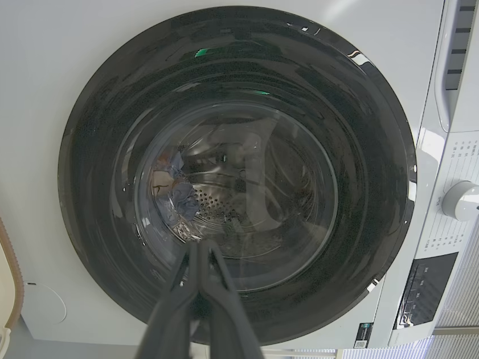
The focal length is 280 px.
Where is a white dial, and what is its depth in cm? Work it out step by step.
Pixel: (463, 200)
Edges: (455, 218), (471, 181)
Span in the image = √((471 - 455)² + (218 - 181)²) = 40 px
True span ≈ 5.0 cm
Distance from the camera = focal length × true span / span in the image = 280 × 5.0 / 40 = 35.0 cm
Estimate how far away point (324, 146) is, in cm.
34.2
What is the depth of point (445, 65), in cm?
29.0
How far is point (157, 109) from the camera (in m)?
0.33
